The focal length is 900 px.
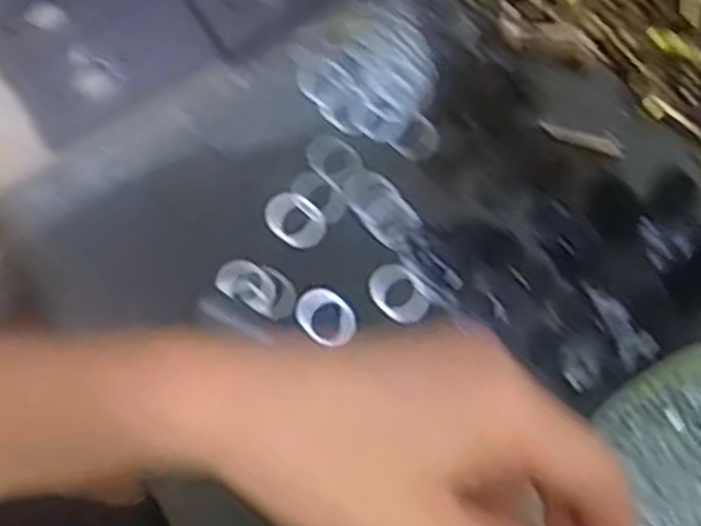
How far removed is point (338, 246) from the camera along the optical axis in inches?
18.68

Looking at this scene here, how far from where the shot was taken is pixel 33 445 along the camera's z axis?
312 millimetres

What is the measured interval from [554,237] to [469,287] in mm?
53

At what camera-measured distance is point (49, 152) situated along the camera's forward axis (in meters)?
0.465

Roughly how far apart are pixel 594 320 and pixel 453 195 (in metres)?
0.096

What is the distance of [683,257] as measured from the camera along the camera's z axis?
490 millimetres

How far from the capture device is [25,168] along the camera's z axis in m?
0.463

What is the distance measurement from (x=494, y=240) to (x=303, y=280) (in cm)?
10.3

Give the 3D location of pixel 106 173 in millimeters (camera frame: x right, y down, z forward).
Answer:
(-129, -47, 466)

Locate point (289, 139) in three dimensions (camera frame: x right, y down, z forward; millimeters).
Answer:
(-33, -66, 483)

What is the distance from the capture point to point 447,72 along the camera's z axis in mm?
502

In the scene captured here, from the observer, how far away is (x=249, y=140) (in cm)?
47.9

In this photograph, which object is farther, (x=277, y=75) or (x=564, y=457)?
(x=277, y=75)

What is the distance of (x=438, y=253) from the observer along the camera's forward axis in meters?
0.480

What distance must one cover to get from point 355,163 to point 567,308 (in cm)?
13.3

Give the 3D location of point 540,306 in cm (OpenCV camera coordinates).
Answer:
(9.7, 2.2, 47.8)

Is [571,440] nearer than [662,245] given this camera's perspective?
Yes

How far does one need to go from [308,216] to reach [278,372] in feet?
0.625

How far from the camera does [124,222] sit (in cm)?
46.1

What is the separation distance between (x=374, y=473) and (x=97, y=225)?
0.238m

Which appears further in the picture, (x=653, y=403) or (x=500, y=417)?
(x=653, y=403)
